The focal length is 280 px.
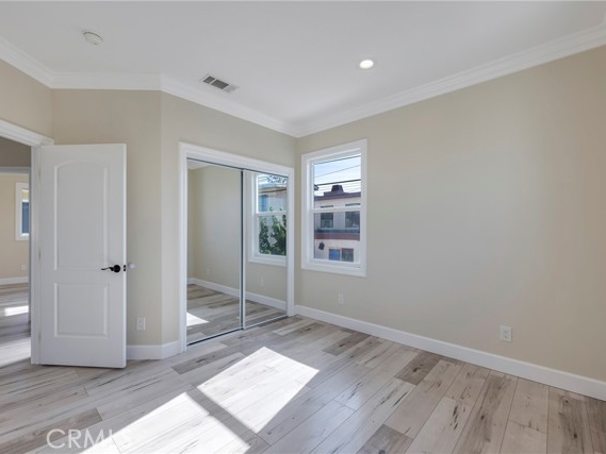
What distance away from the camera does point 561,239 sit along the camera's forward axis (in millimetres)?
2269

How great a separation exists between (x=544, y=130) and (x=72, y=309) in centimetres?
444

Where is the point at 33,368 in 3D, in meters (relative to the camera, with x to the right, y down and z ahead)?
(-2.47, 1.30, 2.56)

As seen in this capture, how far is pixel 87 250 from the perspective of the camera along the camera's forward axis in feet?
8.48

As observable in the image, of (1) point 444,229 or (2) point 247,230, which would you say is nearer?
(1) point 444,229

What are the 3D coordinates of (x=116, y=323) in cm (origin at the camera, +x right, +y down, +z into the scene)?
(-172, 89, 258)

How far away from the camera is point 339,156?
3817mm

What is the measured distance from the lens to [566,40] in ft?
7.25

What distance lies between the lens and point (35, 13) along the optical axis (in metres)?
1.93

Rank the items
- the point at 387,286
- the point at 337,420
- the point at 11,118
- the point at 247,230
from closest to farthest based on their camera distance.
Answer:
the point at 337,420 → the point at 11,118 → the point at 387,286 → the point at 247,230

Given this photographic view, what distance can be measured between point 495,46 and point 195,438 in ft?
11.9

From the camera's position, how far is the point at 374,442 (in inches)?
67.5

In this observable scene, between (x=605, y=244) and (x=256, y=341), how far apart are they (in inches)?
127

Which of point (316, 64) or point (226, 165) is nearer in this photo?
point (316, 64)

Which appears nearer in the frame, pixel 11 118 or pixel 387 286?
pixel 11 118

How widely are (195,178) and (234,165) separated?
19.4 inches

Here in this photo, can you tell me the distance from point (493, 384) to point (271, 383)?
72.7 inches

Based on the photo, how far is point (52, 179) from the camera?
257 centimetres

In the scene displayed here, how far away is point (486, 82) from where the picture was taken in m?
2.62

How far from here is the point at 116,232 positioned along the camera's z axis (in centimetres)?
259

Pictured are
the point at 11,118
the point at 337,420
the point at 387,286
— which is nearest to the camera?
the point at 337,420

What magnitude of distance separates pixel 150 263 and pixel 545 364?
11.9ft

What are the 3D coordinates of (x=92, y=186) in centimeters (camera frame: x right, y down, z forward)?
(-195, -38, 259)
